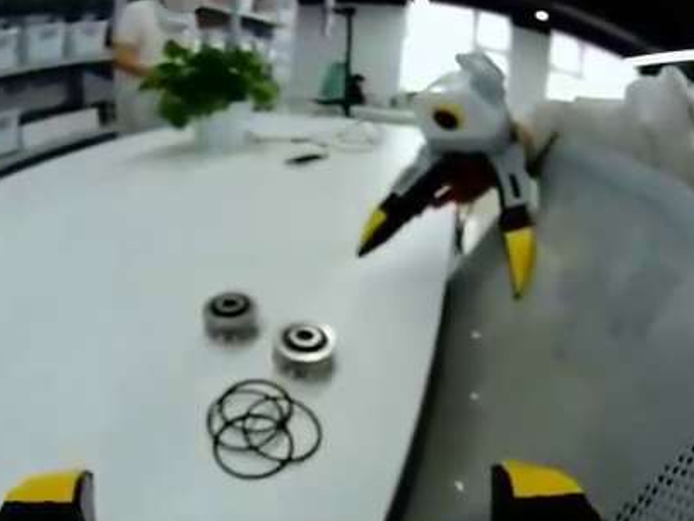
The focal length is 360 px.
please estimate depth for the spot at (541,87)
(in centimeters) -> Approx. 433.8 centimeters
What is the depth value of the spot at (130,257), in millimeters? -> Approx. 342 millimeters
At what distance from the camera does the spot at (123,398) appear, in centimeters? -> Approx. 18.3 centimeters
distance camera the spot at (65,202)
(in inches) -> Approx. 19.5 inches
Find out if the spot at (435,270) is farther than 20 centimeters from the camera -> Yes
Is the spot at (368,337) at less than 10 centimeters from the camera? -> No
